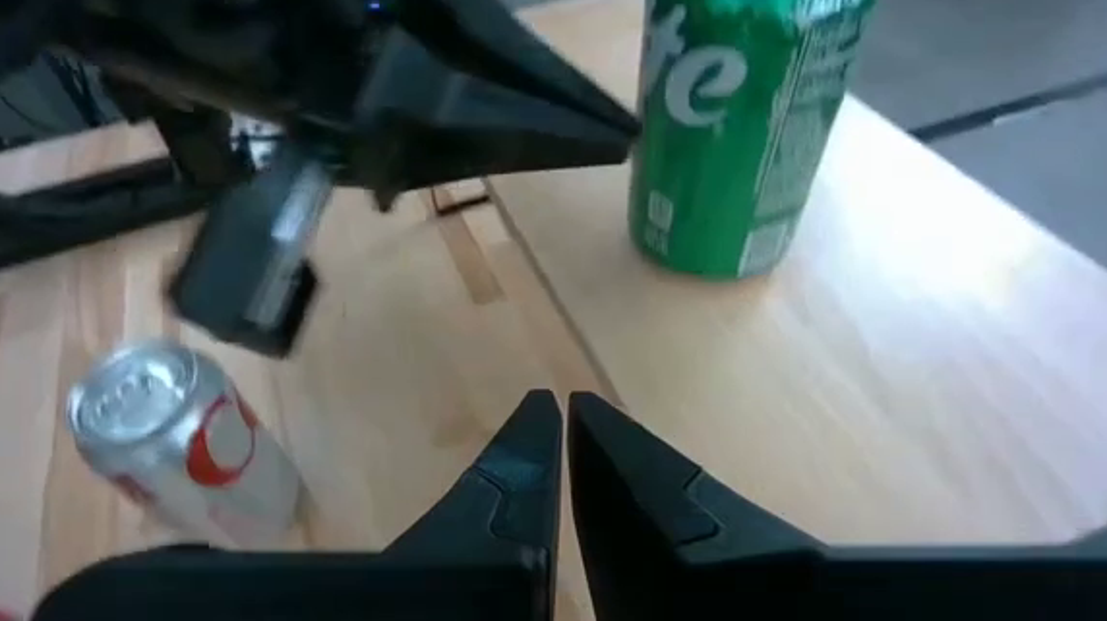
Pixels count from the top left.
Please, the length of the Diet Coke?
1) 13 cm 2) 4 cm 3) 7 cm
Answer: 1) 13 cm
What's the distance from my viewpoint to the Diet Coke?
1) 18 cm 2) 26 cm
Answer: 2) 26 cm
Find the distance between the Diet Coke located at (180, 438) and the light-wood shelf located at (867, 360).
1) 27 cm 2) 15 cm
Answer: 1) 27 cm
